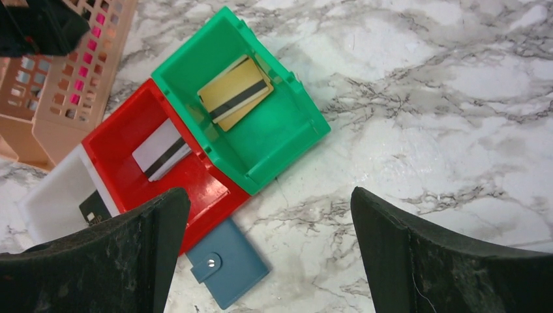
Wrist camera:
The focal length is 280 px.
Judging from the image, how far is the black card seen at <94, 208> from the spot at pixel <154, 135>?
[1] 27.7cm [2] 7.3cm [3] 14.2cm [4] 3.7cm
Answer: 3
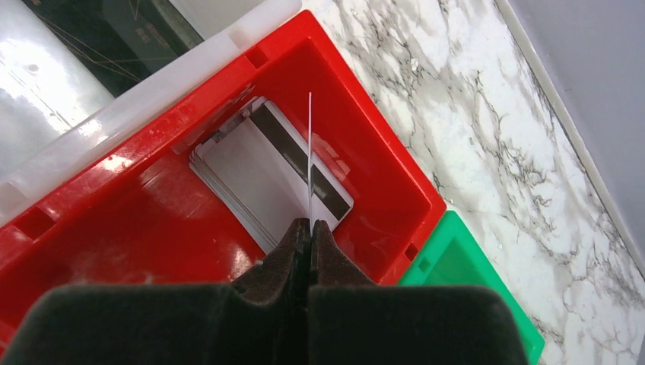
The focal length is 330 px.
Judging from the image, how far is the spot at pixel <109, 128> from the red bin seen at <137, 220>?
[1] 4.8cm [2] 13.4cm [3] 2.9cm [4] 8.0cm
Answer: 4
